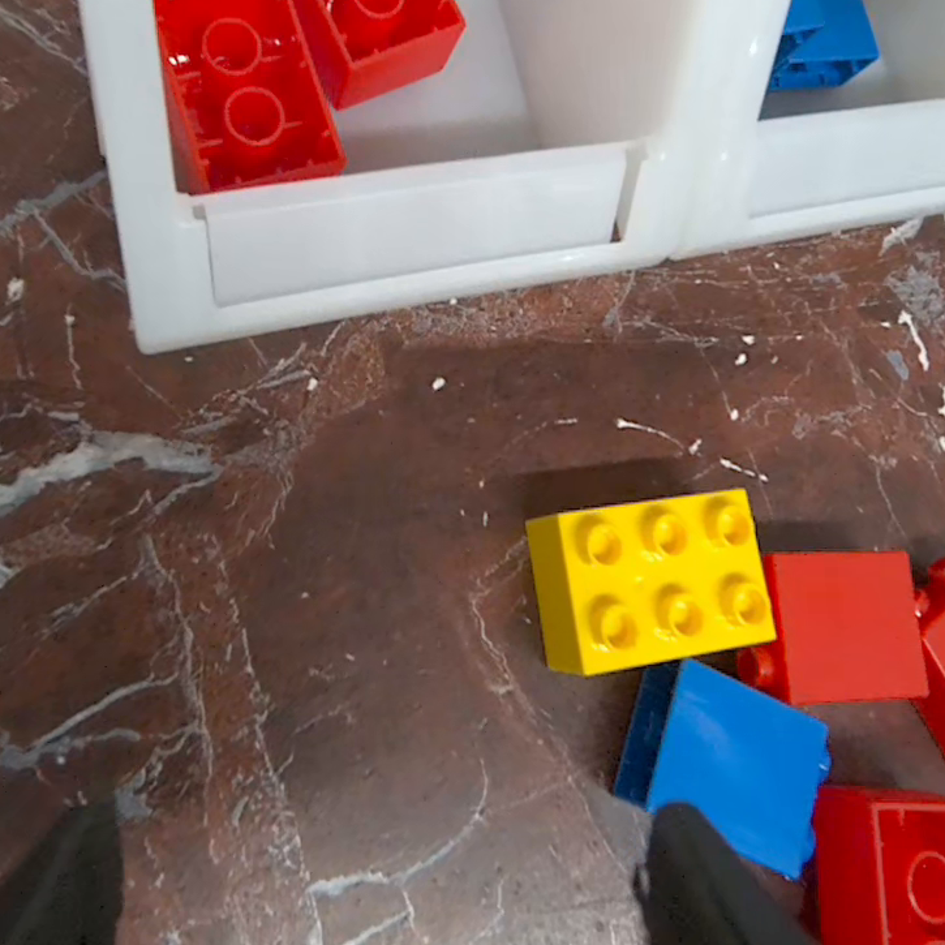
To reach the yellow lego at (651, 589) from the image centre, should the gripper move away from or towards the image's right edge?
towards
To push the yellow lego at (651, 589) aside, should the gripper travel along the right or left part of the frame?
right
